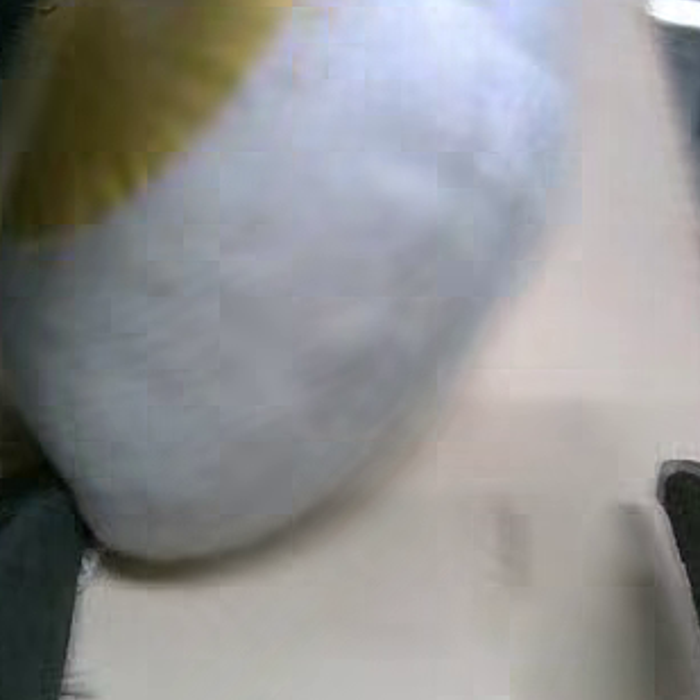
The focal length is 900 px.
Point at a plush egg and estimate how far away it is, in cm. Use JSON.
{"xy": [293, 248], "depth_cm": 7.2}
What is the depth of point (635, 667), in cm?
9.9
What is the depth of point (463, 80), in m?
0.075
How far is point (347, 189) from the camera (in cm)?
7.1
